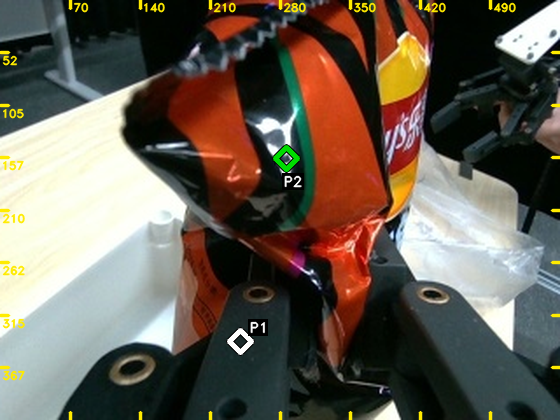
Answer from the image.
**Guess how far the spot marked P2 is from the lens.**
66mm

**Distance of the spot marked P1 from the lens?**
61mm

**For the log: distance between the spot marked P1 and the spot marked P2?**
31mm

